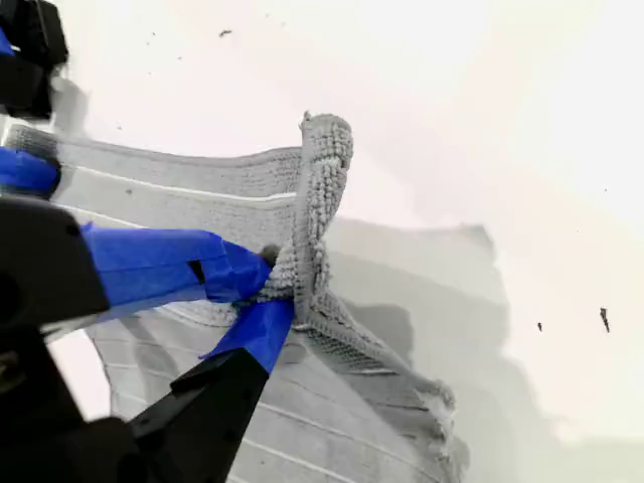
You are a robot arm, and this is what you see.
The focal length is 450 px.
From the viewpoint of this photo, the point at column 580, row 121 is 17.6 centimetres away.
The distance of the point at column 366, row 30 from the point at column 487, row 317 is about 15.1 centimetres.
From where the picture was taken, the point at column 411, row 98 is about 21.6 centimetres away.
The real-world distance between the point at column 438, row 71 and the point at column 490, row 401 is approximately 14.9 centimetres.
A straight line from the point at column 411, row 98 to the point at column 580, row 121 would be 7.3 centimetres long.
As for the point at column 172, row 89 and the point at column 438, row 71, the farther away is the point at column 172, row 89.
